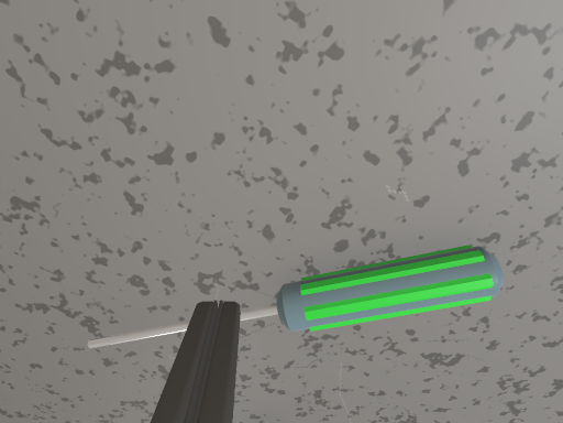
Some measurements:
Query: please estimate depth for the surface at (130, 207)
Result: about 11.8 cm
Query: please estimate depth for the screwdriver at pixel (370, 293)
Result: about 11.5 cm
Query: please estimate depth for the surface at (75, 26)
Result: about 9.0 cm
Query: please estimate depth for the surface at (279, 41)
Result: about 9.1 cm
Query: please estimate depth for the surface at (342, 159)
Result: about 10.8 cm
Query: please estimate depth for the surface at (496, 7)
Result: about 8.6 cm
